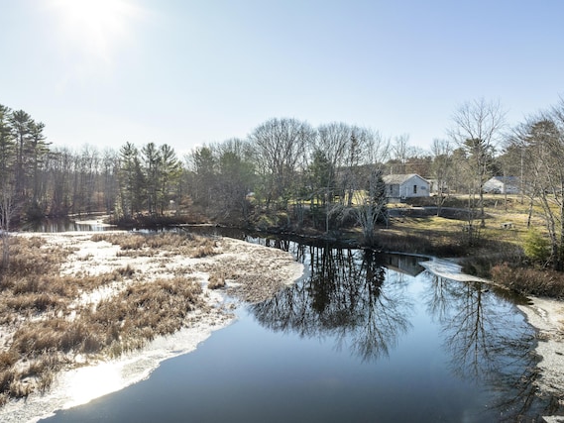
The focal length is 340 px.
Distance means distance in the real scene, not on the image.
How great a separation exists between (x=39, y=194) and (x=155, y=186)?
72.8ft

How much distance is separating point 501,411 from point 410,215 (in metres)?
36.0

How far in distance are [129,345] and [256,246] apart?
2070 centimetres

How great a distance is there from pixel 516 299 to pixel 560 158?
7239 millimetres

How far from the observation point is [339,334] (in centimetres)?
1269

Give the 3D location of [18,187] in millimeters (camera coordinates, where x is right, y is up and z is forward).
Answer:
(-38317, 3465, 49884)

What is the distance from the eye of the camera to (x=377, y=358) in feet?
35.8

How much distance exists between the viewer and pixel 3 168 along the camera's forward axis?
4130cm

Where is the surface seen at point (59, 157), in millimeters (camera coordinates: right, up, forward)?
(-44384, 10913, 68485)

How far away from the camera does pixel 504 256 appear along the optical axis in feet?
68.8

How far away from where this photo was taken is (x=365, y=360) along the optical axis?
35.2 ft

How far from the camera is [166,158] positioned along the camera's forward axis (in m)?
53.6

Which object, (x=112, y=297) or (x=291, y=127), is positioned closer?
(x=112, y=297)

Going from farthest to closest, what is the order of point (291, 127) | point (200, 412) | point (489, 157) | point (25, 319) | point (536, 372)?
point (291, 127) > point (489, 157) > point (25, 319) > point (536, 372) > point (200, 412)

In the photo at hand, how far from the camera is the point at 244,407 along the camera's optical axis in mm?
8063

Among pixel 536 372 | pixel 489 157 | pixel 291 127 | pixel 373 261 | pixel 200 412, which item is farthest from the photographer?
pixel 291 127

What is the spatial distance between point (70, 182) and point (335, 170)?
2432 inches

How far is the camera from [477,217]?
3706 cm

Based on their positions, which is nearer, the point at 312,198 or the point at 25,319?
the point at 25,319

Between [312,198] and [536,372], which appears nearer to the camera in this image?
[536,372]

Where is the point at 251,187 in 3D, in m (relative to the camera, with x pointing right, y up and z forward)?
(-5.01, 3.90, 55.46)

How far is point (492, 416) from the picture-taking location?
772cm

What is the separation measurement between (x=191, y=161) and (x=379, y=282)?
6185 centimetres
